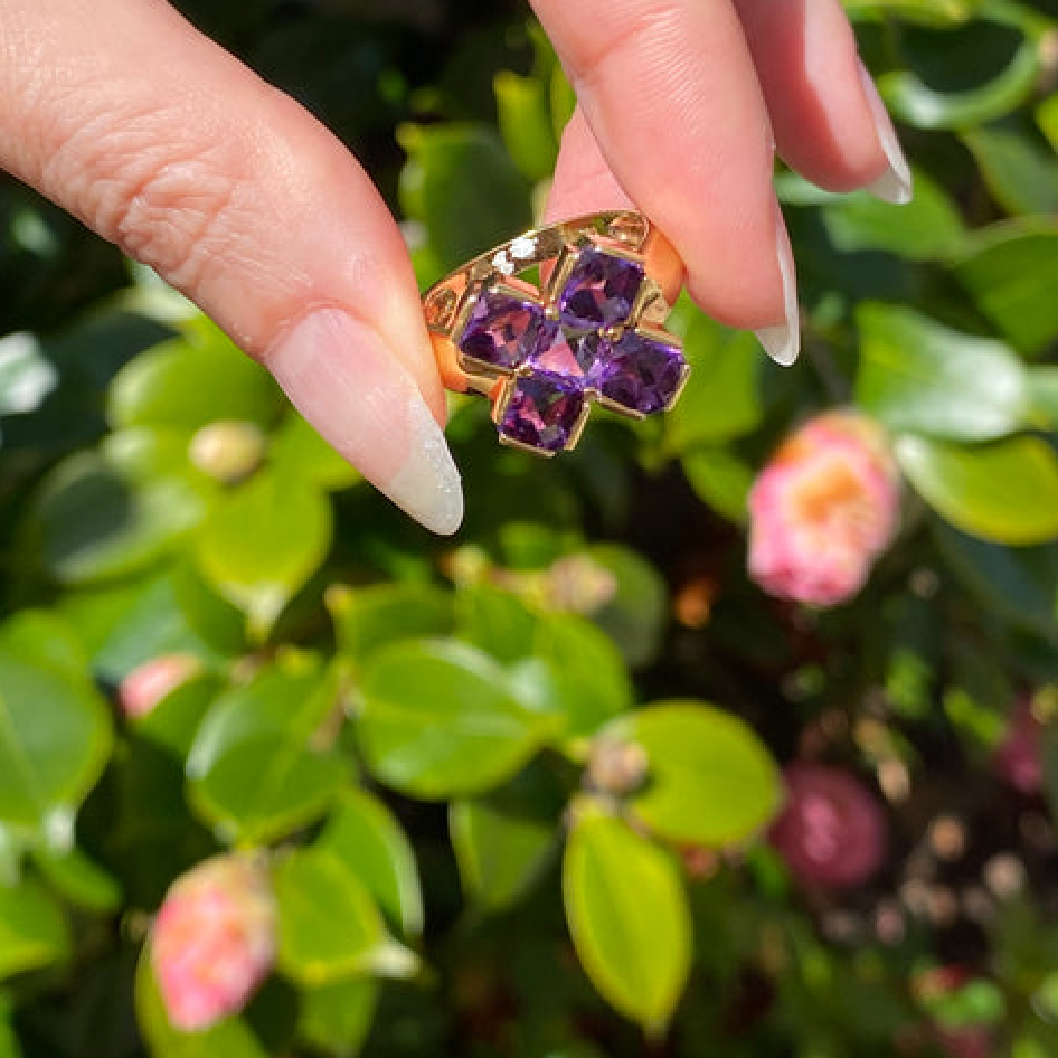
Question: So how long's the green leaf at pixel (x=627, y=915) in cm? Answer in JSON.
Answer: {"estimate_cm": 6.4}

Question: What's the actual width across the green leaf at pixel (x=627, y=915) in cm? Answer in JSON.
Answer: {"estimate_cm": 3.2}

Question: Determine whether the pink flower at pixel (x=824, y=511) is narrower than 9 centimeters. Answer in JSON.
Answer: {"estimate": true}

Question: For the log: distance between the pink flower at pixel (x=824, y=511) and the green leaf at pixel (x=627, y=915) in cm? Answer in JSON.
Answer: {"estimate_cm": 12.0}

